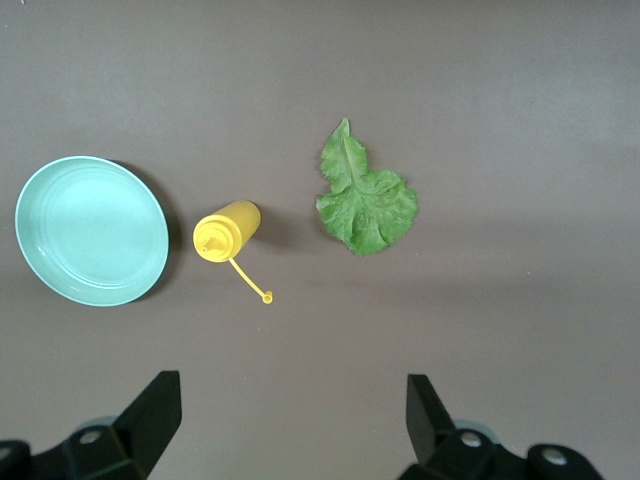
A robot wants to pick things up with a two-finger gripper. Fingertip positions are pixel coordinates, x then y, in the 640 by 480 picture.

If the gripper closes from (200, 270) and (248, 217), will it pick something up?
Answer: Yes

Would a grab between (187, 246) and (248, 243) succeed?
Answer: Yes

